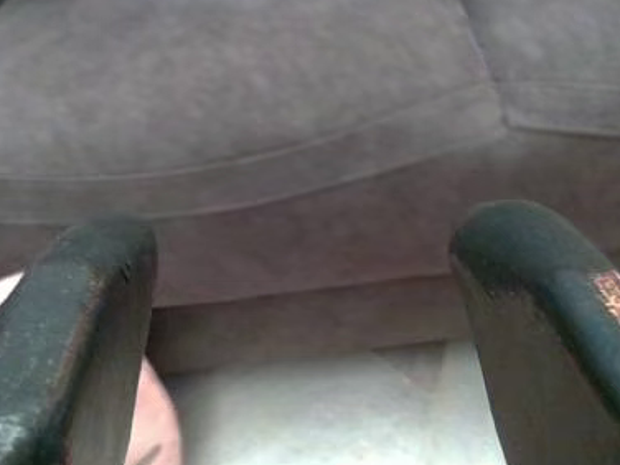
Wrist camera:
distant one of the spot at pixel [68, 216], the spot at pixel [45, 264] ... The spot at pixel [68, 216]
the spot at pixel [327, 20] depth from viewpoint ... 58.1 centimetres
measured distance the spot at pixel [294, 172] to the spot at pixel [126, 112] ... 15.0 centimetres
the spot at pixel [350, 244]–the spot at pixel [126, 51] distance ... 26.4 centimetres
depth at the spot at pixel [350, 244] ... 60.7 centimetres
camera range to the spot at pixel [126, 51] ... 57.7 centimetres
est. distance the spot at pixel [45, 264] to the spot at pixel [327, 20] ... 54.1 centimetres
